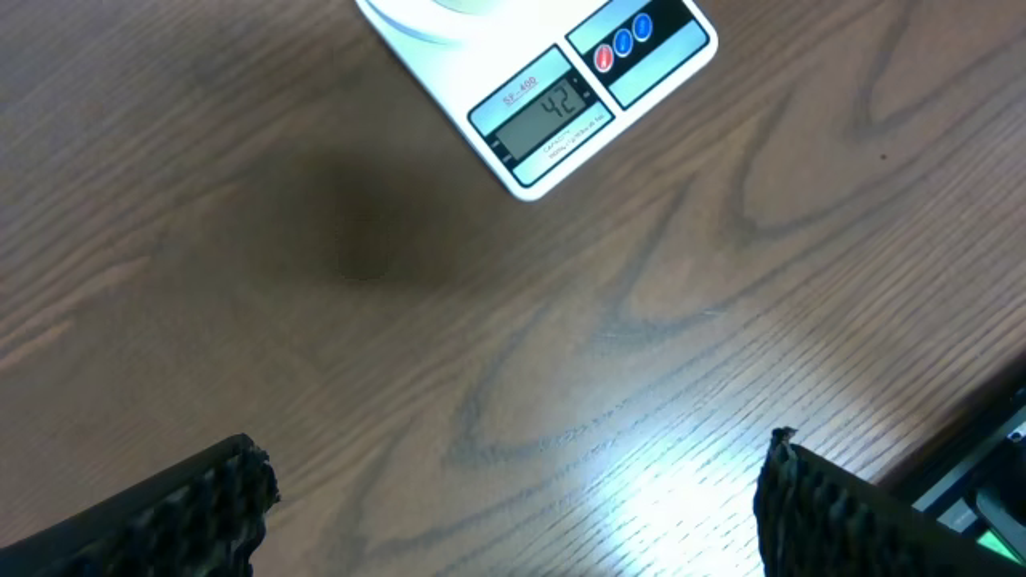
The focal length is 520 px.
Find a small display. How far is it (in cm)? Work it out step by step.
Pixel: (557, 104)
Edges: (505, 147), (575, 91)
Span in the image = √((575 − 505)² + (147 − 91)²) = 90 px
True span ≈ 5.2 cm
Depth = focal length × true span / span in the image = 520 × 5.2 / 90 = 30.0 cm
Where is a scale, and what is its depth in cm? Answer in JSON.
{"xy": [542, 71], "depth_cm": 29.8}
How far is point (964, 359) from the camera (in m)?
0.293
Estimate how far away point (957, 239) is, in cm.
29.9
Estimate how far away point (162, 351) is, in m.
0.315
